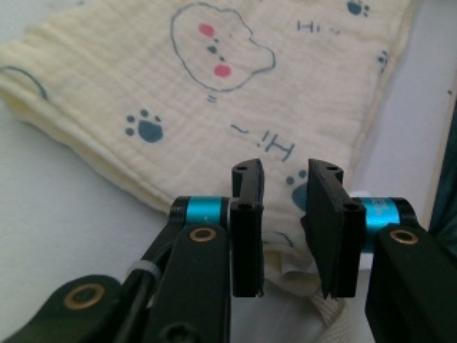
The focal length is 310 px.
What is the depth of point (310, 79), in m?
0.16
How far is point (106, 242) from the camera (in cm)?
10.5
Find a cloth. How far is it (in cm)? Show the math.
Pixel: (183, 87)
Edges: (29, 30), (358, 148)
Size in the image = √((358 − 29)² + (148 − 30)²) = 350 px
Actual size ≈ 14.8 cm
Depth = focal length × actual size / size in the image = 310 × 14.8 / 350 = 13.1 cm
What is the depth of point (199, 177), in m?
0.12
